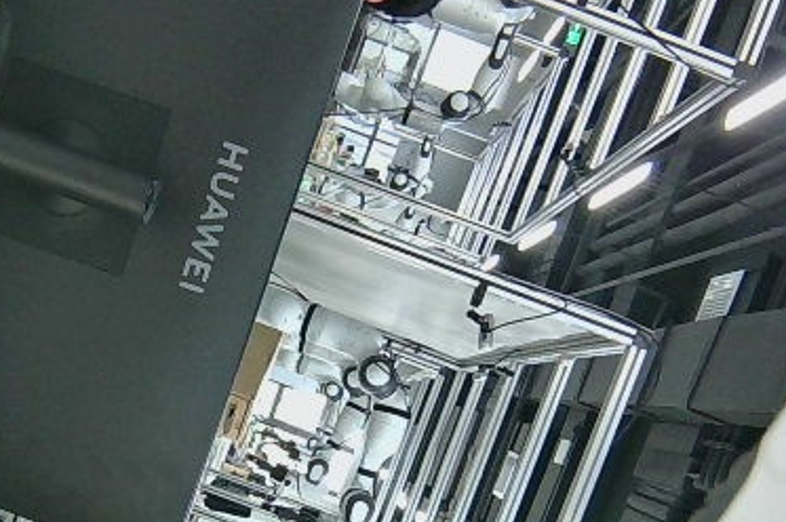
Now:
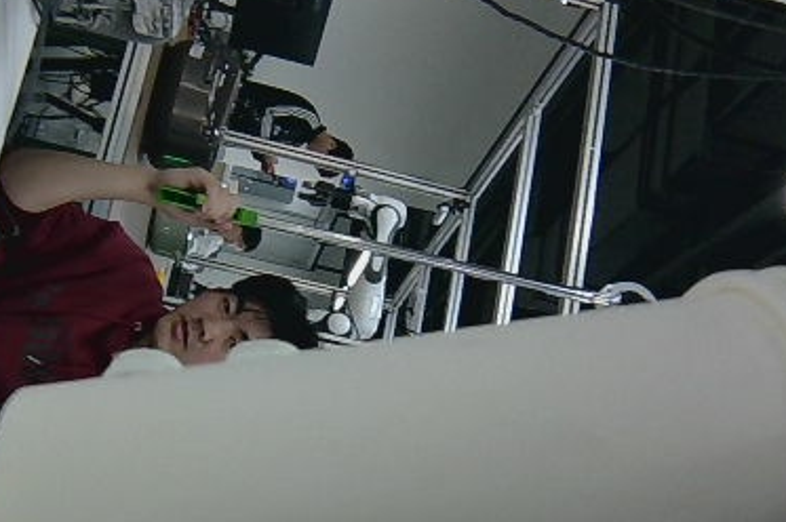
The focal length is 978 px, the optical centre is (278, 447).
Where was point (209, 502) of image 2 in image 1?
out of view
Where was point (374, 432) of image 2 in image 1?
out of view
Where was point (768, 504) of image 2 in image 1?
out of view
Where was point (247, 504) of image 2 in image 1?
out of view
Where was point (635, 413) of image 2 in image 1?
out of view
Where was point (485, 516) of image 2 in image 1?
out of view
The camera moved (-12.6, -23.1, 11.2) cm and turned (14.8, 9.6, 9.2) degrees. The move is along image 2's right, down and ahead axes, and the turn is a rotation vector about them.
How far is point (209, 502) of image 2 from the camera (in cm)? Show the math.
Match in image 1: out of view, so can't triangulate
Estimated depth ≈ 12.1 cm
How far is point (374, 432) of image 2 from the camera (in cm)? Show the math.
Match in image 1: out of view, so can't triangulate
Estimated depth ≈ 12.1 cm
